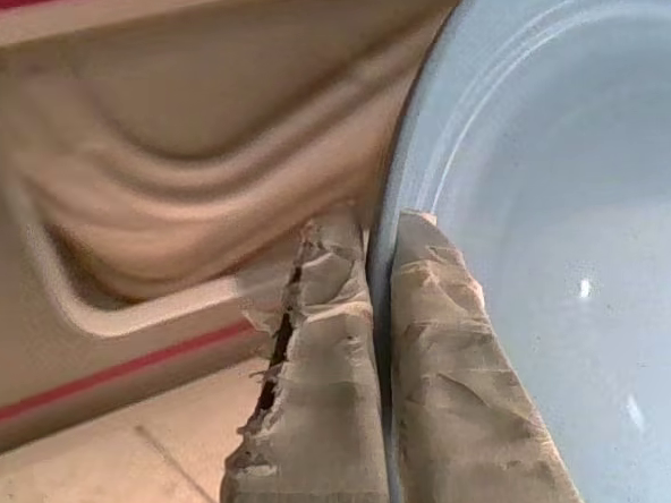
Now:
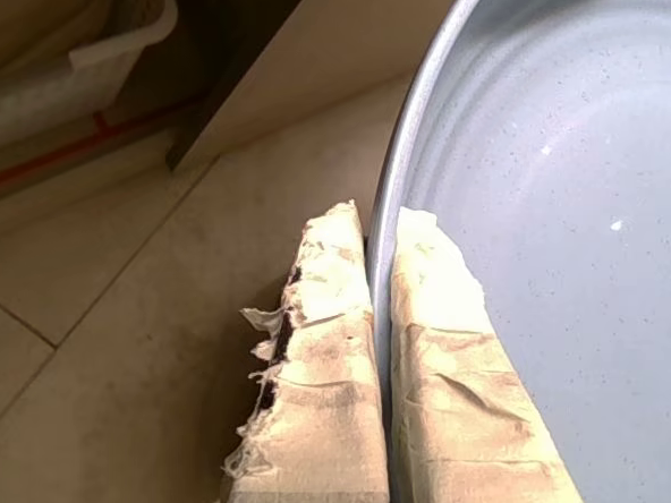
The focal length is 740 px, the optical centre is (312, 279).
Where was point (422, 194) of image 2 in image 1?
moved
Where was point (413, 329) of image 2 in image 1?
moved
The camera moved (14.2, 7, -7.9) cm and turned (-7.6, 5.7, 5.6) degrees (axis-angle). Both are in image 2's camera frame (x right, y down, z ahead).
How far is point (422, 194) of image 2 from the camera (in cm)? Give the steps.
Match in image 1: it moved, so can't triangulate
Depth ≈ 14.1 cm
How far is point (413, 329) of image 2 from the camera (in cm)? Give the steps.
Match in image 1: it moved, so can't triangulate
Depth ≈ 9.7 cm
